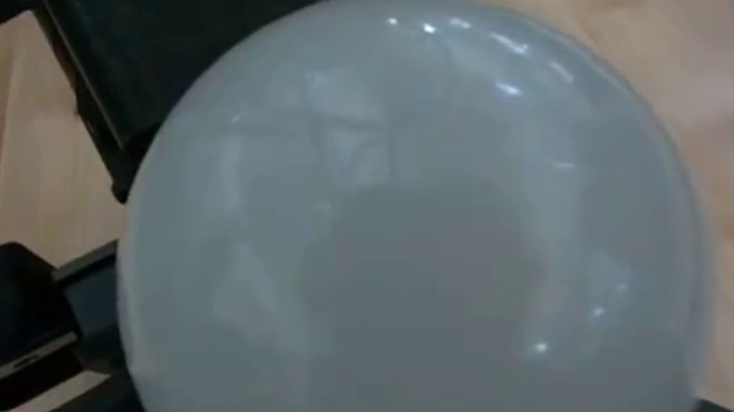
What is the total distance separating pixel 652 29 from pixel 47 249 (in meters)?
0.31

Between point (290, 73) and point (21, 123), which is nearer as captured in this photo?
point (290, 73)

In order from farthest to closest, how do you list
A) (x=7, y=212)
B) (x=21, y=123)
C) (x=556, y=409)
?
1. (x=21, y=123)
2. (x=7, y=212)
3. (x=556, y=409)

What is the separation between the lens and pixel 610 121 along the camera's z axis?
0.07m

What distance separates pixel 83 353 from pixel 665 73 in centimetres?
27.9

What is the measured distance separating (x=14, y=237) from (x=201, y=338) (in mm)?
211

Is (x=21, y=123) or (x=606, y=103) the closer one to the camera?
(x=606, y=103)

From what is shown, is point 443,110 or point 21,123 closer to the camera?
point 443,110

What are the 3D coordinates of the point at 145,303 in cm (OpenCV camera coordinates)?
(-2.7, 1.2, 6.3)

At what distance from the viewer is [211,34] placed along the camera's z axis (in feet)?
0.32

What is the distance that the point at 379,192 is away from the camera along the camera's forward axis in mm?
61

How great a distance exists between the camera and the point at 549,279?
5.9 centimetres

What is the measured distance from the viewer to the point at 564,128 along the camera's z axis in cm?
6.5

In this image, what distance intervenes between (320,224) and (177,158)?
20 mm

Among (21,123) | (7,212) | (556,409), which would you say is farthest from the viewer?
(21,123)

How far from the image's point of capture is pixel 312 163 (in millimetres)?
62

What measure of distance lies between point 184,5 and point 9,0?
0.08 m

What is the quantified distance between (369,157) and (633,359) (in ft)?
0.12

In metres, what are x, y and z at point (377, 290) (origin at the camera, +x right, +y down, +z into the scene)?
(0.001, 0.009, 0.059)

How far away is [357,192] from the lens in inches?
2.40

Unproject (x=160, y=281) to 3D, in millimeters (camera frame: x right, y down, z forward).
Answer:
(-25, 9, 63)

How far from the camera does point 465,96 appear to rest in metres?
0.07

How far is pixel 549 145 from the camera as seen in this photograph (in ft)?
0.21
